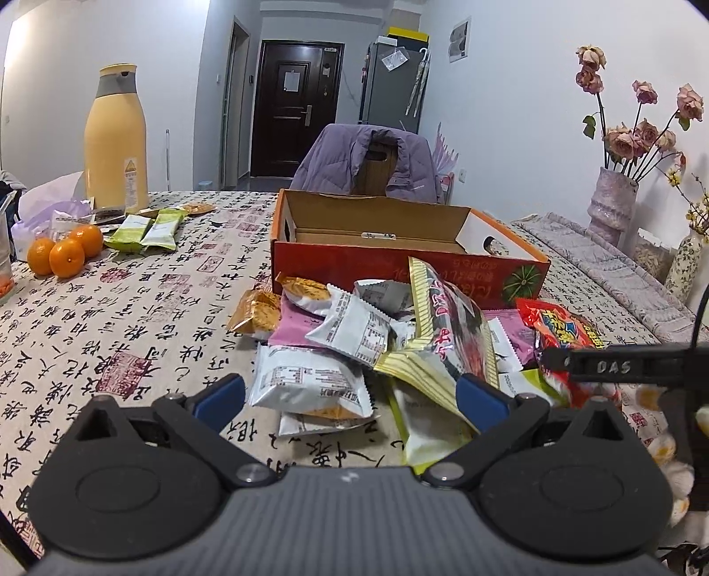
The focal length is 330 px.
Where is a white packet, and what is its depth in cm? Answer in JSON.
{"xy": [304, 380], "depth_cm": 18.7}
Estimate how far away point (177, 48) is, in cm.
188.1
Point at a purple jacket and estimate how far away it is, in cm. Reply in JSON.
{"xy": [333, 161], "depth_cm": 123.0}
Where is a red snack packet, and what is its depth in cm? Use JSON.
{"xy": [557, 327], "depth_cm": 25.7}
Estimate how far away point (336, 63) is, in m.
3.89
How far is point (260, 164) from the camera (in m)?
4.50
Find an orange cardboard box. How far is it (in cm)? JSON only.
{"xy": [353, 224], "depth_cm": 53.0}
